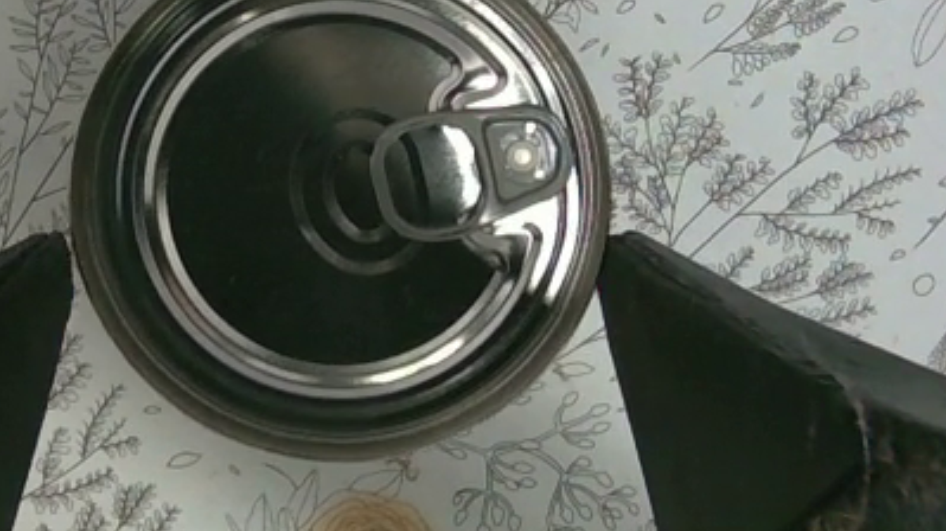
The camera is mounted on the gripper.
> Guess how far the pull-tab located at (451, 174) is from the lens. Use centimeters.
14.9cm from the camera.
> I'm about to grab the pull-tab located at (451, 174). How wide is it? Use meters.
Around 0.019m across.
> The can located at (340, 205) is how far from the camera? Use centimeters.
The depth is 15.2cm.
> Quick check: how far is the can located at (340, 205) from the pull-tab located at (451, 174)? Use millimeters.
Just about 19mm.
